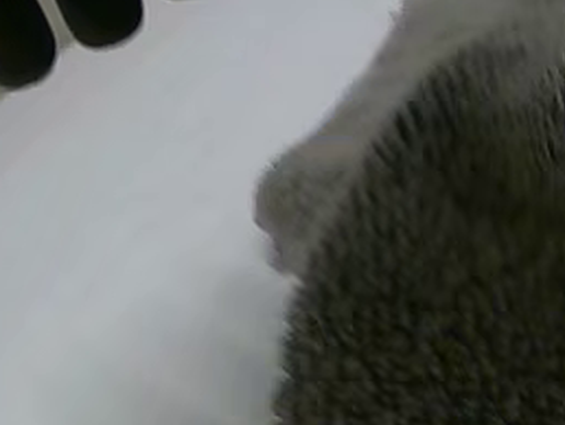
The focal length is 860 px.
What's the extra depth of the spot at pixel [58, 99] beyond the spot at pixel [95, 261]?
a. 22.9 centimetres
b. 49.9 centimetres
a.
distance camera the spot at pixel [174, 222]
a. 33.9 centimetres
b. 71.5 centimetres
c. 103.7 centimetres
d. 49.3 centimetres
a.
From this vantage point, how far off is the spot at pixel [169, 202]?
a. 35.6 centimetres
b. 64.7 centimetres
a.
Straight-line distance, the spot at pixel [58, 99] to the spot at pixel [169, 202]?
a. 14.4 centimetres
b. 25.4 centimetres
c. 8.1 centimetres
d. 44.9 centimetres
b.
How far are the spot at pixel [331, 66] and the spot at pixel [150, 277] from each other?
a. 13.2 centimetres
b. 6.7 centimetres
a.
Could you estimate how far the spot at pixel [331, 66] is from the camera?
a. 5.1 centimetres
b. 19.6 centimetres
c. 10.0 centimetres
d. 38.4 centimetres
d.
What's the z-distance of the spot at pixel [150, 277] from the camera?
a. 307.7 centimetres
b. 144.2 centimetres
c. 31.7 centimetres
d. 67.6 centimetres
c.
